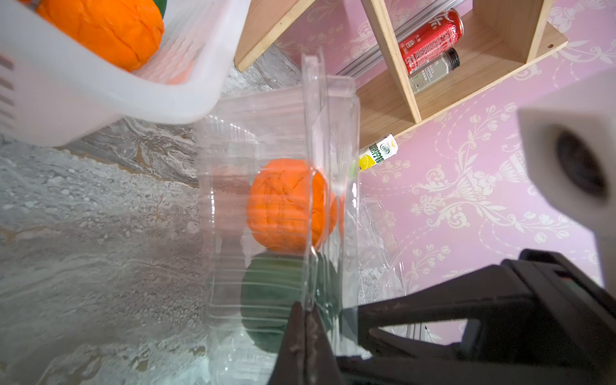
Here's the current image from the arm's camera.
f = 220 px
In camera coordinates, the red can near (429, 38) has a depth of forty-two centimetres.
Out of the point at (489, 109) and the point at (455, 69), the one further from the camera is the point at (489, 109).
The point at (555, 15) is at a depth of fifty-two centimetres.
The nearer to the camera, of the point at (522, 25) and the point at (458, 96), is the point at (522, 25).
